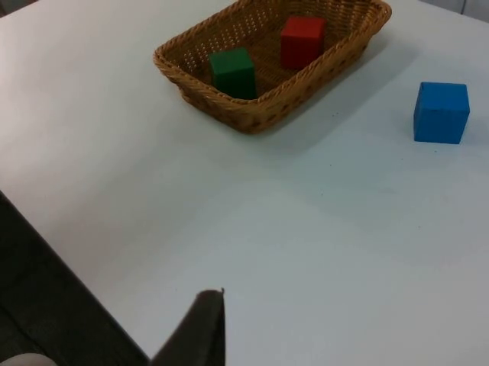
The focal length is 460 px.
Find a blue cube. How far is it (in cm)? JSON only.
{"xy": [442, 112], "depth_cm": 51.1}
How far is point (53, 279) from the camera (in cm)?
132.5
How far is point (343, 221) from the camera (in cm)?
48.3
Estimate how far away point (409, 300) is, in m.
0.421
